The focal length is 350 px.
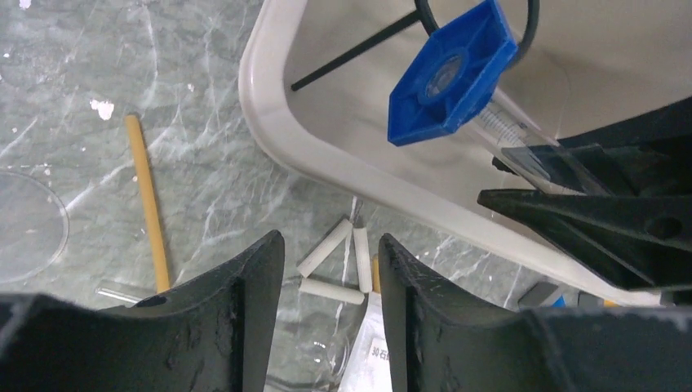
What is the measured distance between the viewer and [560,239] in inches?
6.60

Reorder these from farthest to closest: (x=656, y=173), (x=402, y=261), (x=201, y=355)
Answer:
(x=656, y=173) → (x=402, y=261) → (x=201, y=355)

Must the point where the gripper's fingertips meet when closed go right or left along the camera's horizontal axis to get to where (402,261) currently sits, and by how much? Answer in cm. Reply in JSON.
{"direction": "right", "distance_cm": 2.4}

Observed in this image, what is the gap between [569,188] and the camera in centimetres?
16.0

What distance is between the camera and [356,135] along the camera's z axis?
28.4 cm

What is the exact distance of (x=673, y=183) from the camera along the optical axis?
14.4 cm

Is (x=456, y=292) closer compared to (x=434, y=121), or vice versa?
(x=456, y=292)

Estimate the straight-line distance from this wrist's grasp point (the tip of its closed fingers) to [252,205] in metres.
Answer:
0.123

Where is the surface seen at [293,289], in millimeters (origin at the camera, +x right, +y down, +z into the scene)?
(-39, 70, 269)

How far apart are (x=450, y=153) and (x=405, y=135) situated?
0.695 feet

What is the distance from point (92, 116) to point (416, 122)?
202 millimetres

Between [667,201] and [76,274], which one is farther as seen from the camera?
[76,274]

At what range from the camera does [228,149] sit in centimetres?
24.8

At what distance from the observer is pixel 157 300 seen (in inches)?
3.10

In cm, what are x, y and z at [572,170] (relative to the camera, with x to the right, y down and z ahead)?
(10.3, -1.3, 15.8)

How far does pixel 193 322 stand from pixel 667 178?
0.596 ft

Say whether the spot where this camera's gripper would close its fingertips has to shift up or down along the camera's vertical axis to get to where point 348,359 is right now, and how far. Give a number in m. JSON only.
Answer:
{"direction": "down", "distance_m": 0.107}

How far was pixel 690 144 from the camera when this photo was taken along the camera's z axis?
0.126 metres

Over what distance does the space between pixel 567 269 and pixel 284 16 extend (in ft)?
0.558

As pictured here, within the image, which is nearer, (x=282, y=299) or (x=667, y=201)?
(x=667, y=201)

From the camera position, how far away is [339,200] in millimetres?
283

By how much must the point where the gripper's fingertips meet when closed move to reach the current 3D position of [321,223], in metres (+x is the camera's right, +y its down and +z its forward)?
(-0.012, 0.002, 0.128)

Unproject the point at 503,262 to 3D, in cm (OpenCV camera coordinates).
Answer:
(16.3, 6.6, 35.9)

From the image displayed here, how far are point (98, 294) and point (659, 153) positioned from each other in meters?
0.298

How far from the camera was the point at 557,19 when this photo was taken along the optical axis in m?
0.365

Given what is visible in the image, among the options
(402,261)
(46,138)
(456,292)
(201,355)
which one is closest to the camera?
(201,355)

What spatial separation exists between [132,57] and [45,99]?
5.4cm
